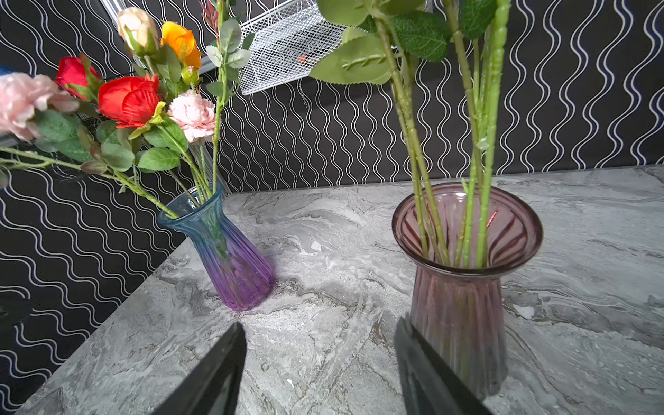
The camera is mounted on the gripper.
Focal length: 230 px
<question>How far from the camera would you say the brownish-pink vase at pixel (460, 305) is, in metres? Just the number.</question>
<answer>0.184</answer>
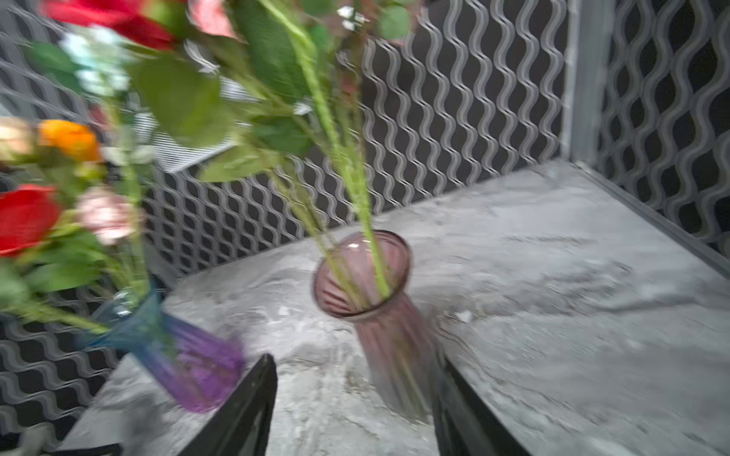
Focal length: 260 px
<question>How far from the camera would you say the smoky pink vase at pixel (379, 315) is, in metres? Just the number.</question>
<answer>0.202</answer>
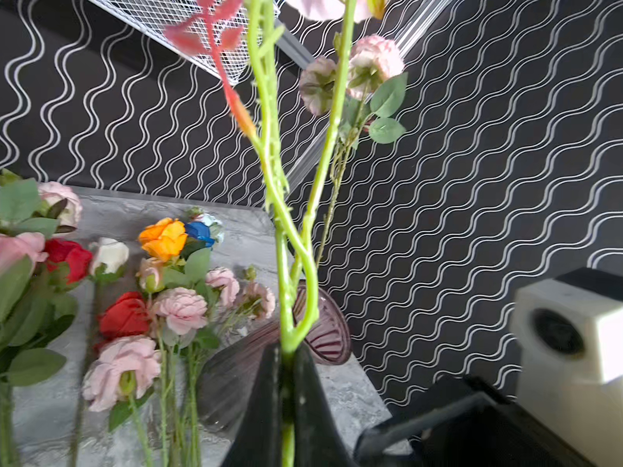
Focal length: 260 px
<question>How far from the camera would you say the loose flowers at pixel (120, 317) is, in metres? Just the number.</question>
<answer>0.312</answer>
